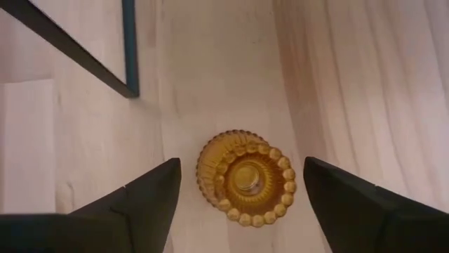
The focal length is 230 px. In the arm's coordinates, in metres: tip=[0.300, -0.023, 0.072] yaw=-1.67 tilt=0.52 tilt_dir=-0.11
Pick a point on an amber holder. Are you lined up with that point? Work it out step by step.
Amber holder: pixel (245, 172)
Going straight down, the gripper lands at: (244, 166)
Error right in the image: about 0.000 m
Error up in the image: about -0.003 m
Image right, in the arm's axes = (cos(yaw), sin(yaw)) = (cos(-1.67), sin(-1.67)) = (-0.099, -0.995)
Image up, in the arm's axes = (-sin(yaw), cos(yaw)) = (0.995, -0.099)
Move = error right * image right + error up * image up = 0.000 * (-0.099, -0.995) + (-0.003) * (0.995, -0.099) = (-0.003, 0.000) m
Goal = tip + move = (0.300, -0.023) + (-0.003, 0.000) = (0.297, -0.023) m
Length of the move = sqrt((-0.003)^2 + 0.000^2) = 0.003 m
Lined up (within 0.02 m)? 0.003 < 0.02, so yes
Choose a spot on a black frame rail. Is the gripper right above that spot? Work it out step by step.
Black frame rail: pixel (30, 13)
Going straight down, the gripper lands at: (244, 166)
Error right in the image: about -0.079 m
Error up in the image: about 0.055 m
Image right, in the arm's axes = (cos(yaw), sin(yaw)) = (cos(-1.67), sin(-1.67)) = (-0.099, -0.995)
Image up, in the arm's axes = (-sin(yaw), cos(yaw)) = (0.995, -0.099)
Move = error right * image right + error up * image up = -0.079 * (-0.099, -0.995) + 0.055 * (0.995, -0.099) = (0.063, 0.073) m
Goal = tip + move = (0.300, -0.023) + (0.063, 0.073) = (0.363, 0.050) m
Length of the move = sqrt(0.063^2 + 0.073^2) = 0.096 m
Lined up (within 0.02 m)? 0.096 >= 0.02, so no
